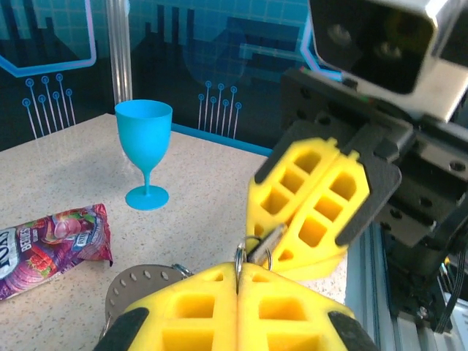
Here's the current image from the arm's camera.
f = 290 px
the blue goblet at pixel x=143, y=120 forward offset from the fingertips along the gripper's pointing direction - 0.314 m
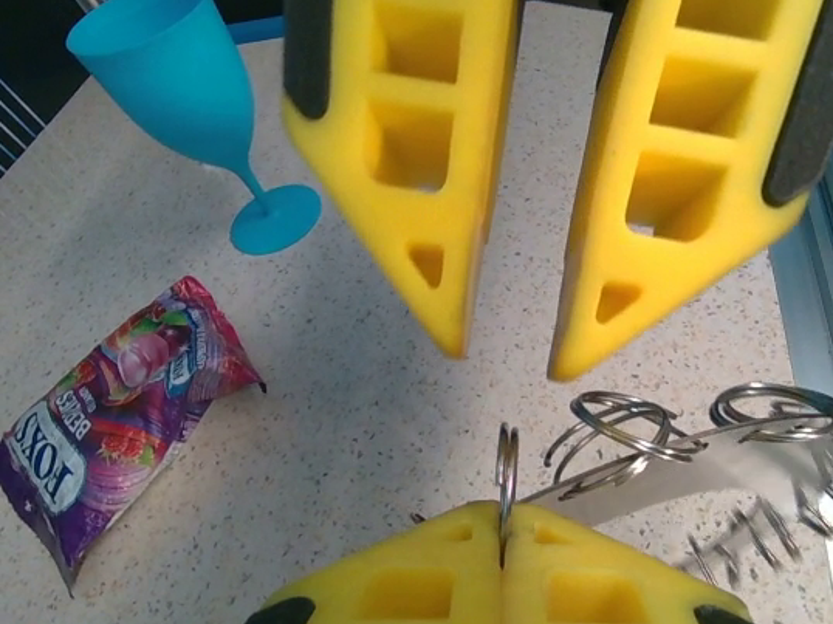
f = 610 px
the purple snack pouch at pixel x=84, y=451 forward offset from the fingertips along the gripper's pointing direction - 0.183 m
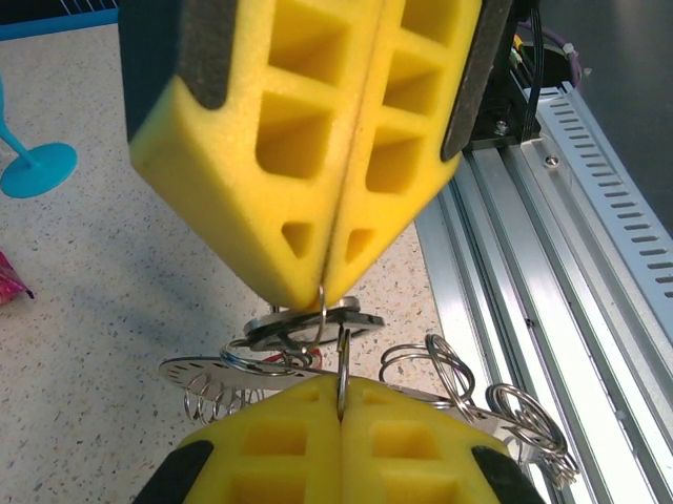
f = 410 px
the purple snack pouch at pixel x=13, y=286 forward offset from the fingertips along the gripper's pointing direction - 0.177 m
